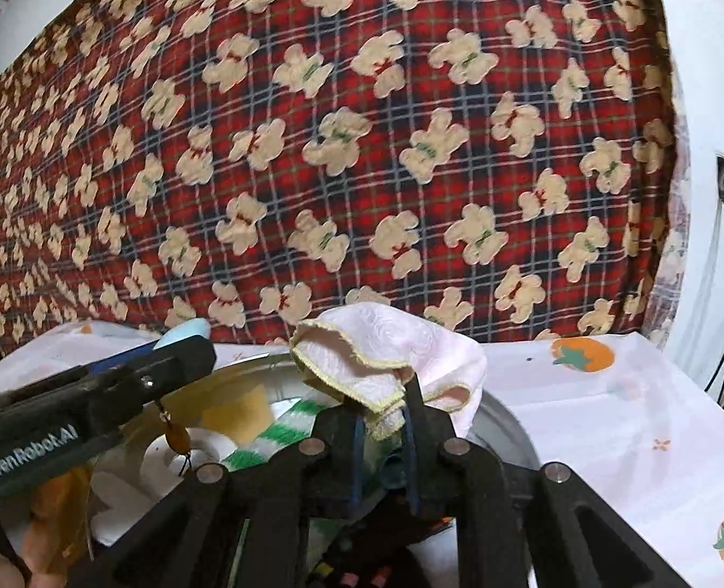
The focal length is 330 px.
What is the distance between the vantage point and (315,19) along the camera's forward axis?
28.9 centimetres

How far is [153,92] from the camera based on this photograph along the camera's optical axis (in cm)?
32.3

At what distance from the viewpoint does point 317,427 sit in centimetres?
9.3

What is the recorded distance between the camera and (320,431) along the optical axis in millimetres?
90

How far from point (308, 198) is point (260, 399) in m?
0.224

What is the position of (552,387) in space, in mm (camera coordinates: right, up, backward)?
(204, -101, -304)

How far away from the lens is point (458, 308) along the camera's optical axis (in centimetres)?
40.5

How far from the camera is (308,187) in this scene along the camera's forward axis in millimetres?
354

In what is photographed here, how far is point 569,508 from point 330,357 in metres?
0.083

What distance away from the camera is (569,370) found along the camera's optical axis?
12.82 inches

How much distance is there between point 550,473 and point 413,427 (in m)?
0.040

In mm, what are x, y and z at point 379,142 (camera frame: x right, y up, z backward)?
(18, 165, -334)

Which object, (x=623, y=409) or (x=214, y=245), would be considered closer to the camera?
(x=623, y=409)

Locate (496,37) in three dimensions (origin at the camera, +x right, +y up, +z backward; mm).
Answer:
(146, 291, -266)

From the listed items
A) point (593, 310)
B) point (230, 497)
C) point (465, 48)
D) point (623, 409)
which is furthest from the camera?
point (593, 310)

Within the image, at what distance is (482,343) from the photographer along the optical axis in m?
0.414

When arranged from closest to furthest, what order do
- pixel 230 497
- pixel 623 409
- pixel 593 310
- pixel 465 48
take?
pixel 230 497 < pixel 623 409 < pixel 465 48 < pixel 593 310

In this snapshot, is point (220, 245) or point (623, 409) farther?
point (220, 245)

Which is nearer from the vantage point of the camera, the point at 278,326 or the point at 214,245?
the point at 214,245

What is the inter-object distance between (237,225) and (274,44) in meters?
0.231

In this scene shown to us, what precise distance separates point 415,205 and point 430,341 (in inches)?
9.89

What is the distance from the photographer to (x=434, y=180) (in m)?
0.344

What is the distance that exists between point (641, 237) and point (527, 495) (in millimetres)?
443
